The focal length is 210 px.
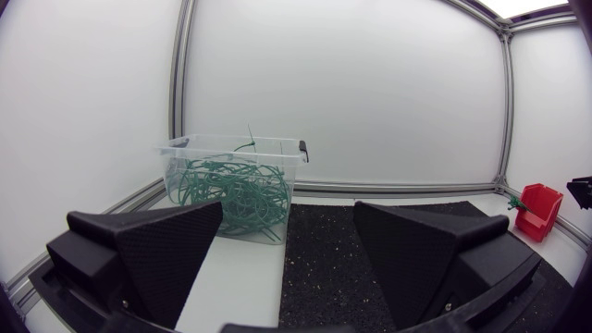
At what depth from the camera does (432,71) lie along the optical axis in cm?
55.5

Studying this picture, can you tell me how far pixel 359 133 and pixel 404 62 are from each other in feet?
0.941

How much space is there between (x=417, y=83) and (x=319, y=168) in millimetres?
434

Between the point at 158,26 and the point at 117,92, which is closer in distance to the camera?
the point at 117,92

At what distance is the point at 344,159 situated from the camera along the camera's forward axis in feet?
2.056

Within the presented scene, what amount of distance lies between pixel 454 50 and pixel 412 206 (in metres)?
0.599

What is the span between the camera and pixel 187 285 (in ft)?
0.224

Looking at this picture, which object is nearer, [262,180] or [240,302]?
[240,302]

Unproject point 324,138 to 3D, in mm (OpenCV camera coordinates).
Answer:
(110, -38, 618)

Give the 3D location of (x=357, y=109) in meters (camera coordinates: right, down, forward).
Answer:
(0.210, -0.124, 0.597)

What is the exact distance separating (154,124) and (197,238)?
559mm

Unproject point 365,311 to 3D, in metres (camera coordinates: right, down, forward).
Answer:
(0.100, 0.204, 0.195)

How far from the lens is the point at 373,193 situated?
59.7 cm

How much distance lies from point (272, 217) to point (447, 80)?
72.9 centimetres

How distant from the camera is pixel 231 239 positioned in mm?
369

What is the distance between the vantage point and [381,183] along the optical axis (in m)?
0.624

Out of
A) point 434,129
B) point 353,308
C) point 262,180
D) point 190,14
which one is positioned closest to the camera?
point 353,308

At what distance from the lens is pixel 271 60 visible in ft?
1.905

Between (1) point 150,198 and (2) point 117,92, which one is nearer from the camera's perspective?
(2) point 117,92

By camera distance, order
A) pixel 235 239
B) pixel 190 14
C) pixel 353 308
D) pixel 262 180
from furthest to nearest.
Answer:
1. pixel 190 14
2. pixel 235 239
3. pixel 262 180
4. pixel 353 308

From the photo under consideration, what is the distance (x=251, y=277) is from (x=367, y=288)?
0.568 feet

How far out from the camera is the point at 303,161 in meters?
0.318

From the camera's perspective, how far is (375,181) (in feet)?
2.082
